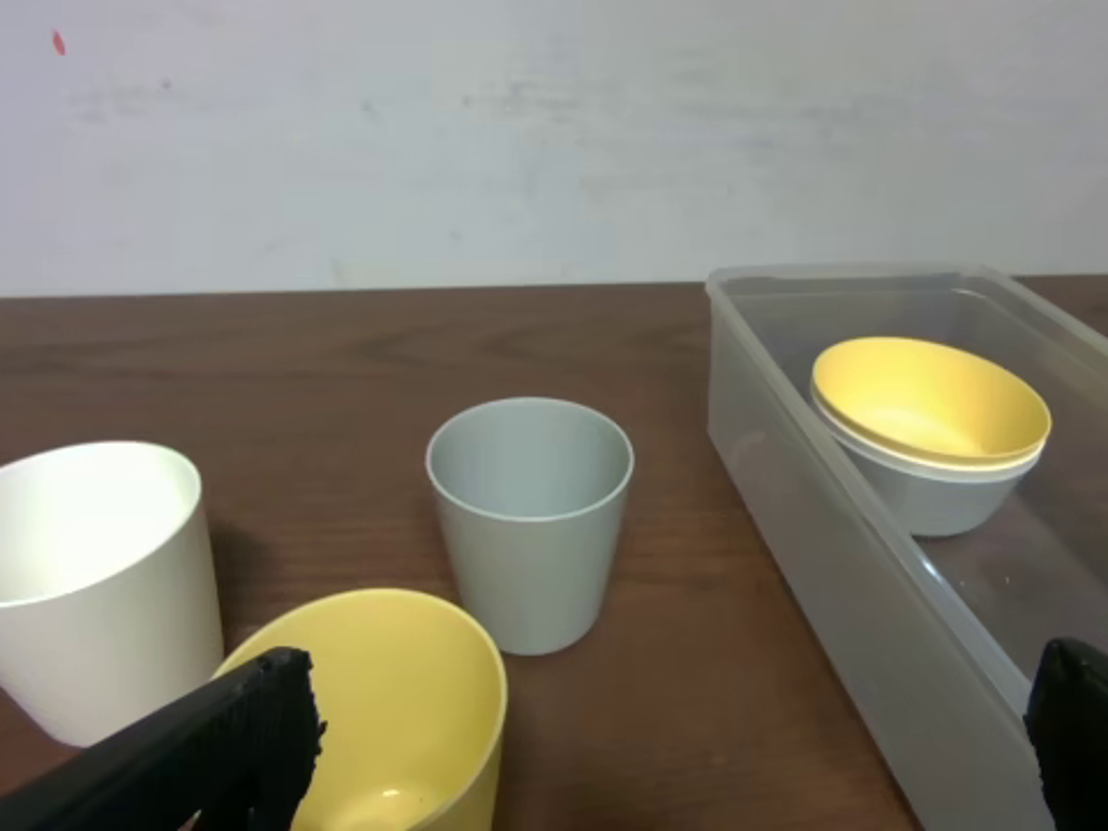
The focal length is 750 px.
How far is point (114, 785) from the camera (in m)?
0.06
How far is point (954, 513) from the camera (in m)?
0.37
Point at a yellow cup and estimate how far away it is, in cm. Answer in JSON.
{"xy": [409, 684], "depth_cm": 23.2}
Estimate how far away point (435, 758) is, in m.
0.25
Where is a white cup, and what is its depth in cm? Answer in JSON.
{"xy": [128, 638], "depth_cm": 23.2}
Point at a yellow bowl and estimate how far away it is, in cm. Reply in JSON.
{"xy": [926, 400], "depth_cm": 41.8}
